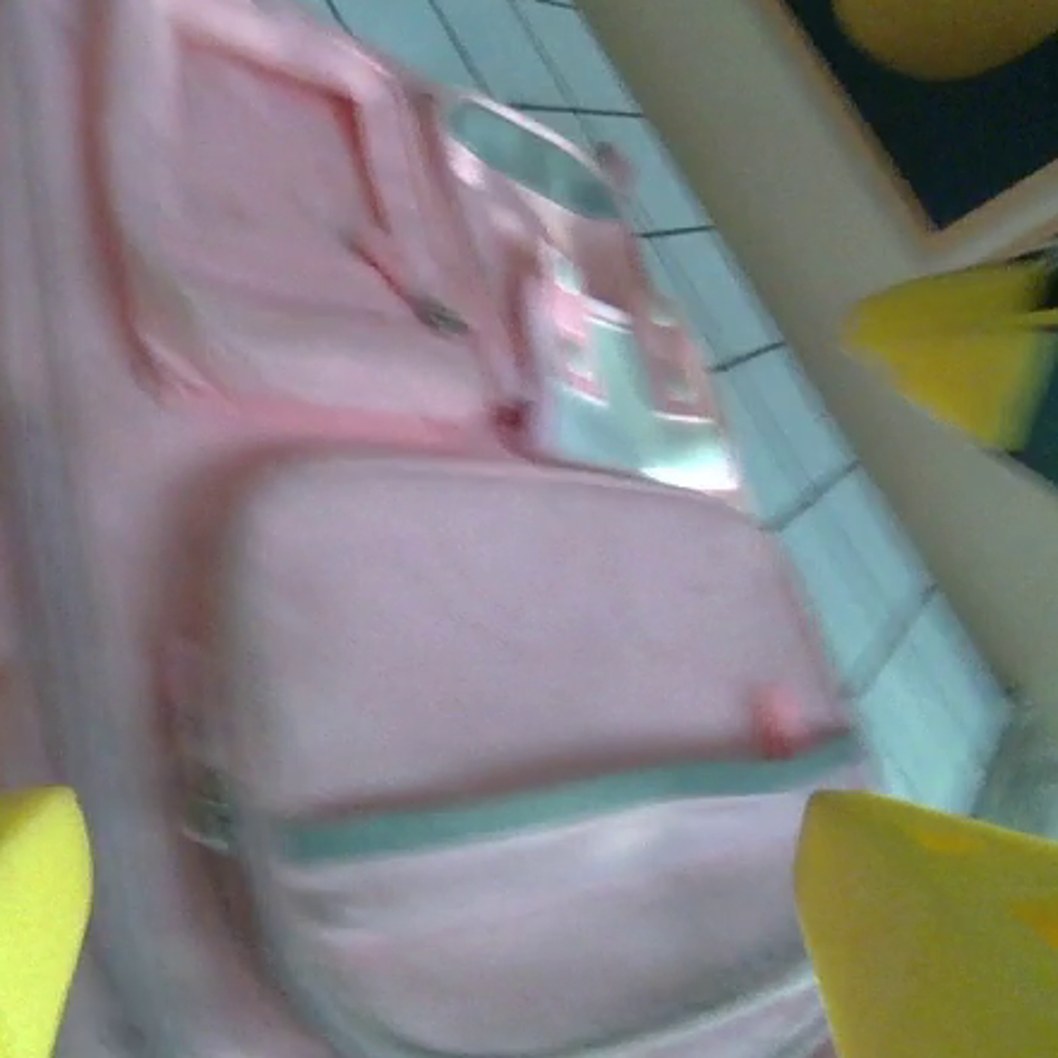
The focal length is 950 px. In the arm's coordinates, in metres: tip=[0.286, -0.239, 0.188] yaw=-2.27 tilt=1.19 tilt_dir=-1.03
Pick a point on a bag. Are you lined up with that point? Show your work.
Bag: at (193, 337)
Spot straight below the gripper: (71, 959)
Error right in the picture ≈ -0.004 m
Error up in the picture ≈ 0.131 m
Picture right, in the arm's axes = (cos(yaw), sin(yaw)) = (cos(-2.27), sin(-2.27)) = (-0.644, -0.765)
Picture up, in the arm's axes = (-sin(yaw), cos(yaw)) = (0.765, -0.644)
Move = error right · picture right + error up · picture up = -0.004 · (-0.644, -0.765) + 0.131 · (0.765, -0.644) = (0.103, -0.081) m
Target = tip + move = (0.286, -0.239) + (0.103, -0.081) = (0.389, -0.320) m
Length of the move = √(0.103² + (-0.081)²) = 0.131 m
Lined up (within 0.02 m)? 0.131 ≥ 0.02, so no
